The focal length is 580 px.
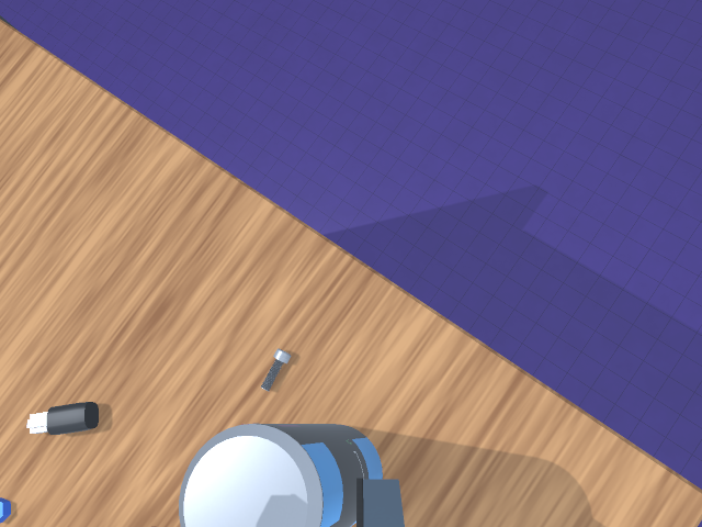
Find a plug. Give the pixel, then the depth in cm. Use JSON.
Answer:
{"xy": [65, 418], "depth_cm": 35.2}

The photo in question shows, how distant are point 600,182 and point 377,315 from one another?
1.042m

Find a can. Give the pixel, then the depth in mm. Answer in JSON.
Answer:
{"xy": [278, 477], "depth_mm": 197}

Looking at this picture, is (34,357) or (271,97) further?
(271,97)

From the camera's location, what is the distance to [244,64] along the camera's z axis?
4.942 feet

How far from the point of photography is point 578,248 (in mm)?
1200

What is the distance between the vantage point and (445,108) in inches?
53.13

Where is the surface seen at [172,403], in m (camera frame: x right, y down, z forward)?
(-0.109, 0.086, 0.355)

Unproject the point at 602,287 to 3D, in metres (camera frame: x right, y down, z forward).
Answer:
(0.509, 0.048, 1.170)

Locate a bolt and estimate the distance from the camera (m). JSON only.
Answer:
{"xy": [275, 368], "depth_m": 0.340}

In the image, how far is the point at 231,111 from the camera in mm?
1475

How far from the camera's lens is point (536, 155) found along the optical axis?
127.2cm

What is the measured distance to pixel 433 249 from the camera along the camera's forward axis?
1.266 m

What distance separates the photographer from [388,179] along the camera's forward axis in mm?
1333

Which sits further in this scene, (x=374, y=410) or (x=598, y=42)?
(x=598, y=42)

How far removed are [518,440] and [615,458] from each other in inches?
1.90

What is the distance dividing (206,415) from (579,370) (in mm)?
962

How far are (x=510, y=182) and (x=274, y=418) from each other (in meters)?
1.045

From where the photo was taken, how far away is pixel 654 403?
1095 millimetres
